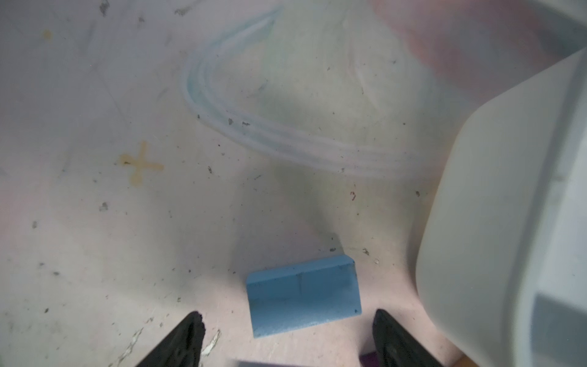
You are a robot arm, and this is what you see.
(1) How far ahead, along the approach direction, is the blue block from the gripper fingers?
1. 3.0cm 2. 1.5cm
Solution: 2
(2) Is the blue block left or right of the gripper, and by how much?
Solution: 0.9cm to the right
